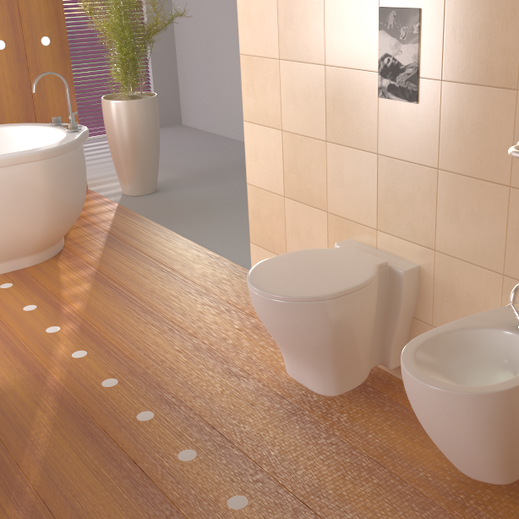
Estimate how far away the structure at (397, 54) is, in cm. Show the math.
Edges: (399, 7), (397, 99)
Actual size ~ 28.2 cm
Size in the image = sqrt((399 - 397)**2 + (99 - 7)**2) = 92 px
Focal length ~ 750 px
Depth = focal length * actual size / size in the image = 750 * 28.2 / 92 = 229.9 cm
